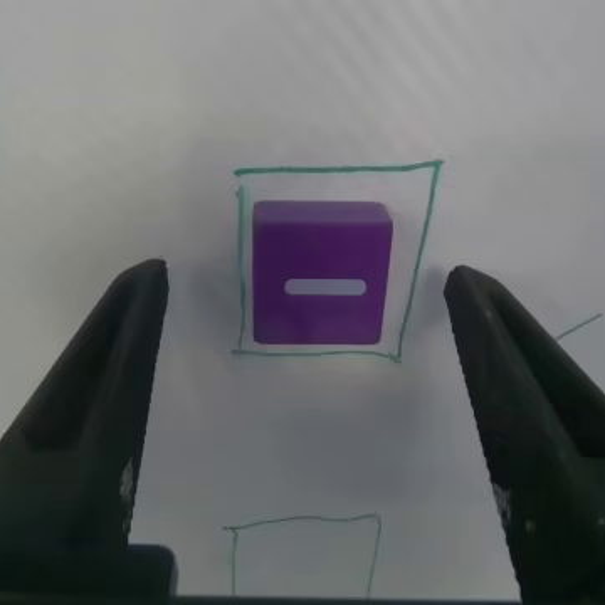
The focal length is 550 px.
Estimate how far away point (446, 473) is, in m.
0.165
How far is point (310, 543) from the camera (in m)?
0.179
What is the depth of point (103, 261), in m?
0.133
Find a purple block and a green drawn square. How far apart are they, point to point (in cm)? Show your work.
Purple block: at (321, 241), depth ≈ 11.2 cm
Green drawn square: at (432, 165), depth ≈ 12.2 cm
Offset in the image plane ≈ 3.2 cm
Depth offset = 12.2 − 11.2 = 1.0 cm
Total distance = √(offset in the image plane² + depth offset²) = √(3.2² + 1.0²) = 3.4 cm
